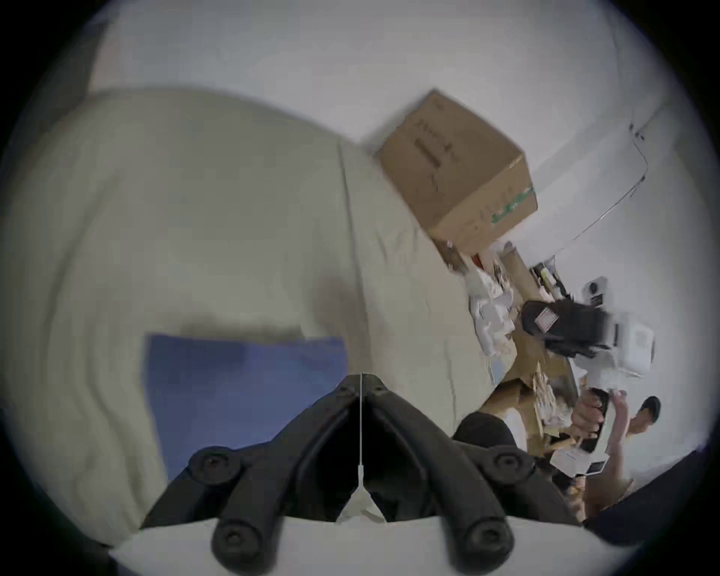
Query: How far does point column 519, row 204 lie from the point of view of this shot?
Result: 0.742 m.
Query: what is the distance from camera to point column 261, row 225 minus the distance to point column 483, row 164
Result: -0.286 m.
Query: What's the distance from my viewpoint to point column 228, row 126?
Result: 0.387 m.
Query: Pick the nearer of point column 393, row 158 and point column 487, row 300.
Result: Point column 487, row 300.
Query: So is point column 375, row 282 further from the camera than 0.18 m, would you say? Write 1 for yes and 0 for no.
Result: 1
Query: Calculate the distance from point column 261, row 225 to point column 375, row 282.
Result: 0.236 m.
